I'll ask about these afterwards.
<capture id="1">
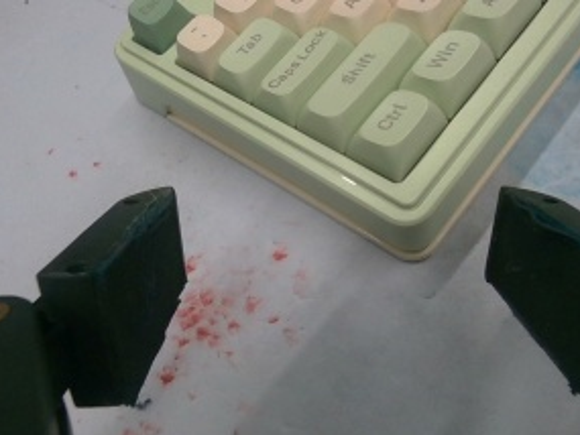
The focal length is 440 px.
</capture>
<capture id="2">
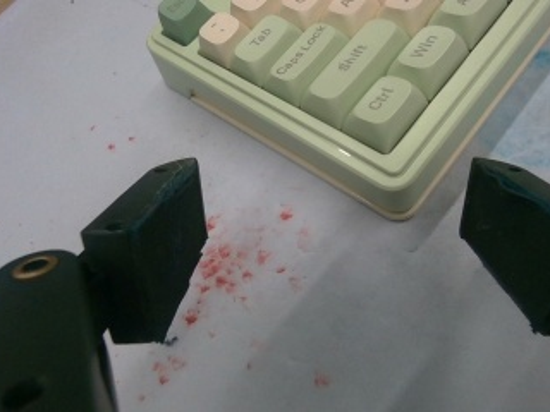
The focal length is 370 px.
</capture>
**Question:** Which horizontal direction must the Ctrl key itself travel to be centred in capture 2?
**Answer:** Left

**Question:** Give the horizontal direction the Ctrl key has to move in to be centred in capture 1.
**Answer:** Left

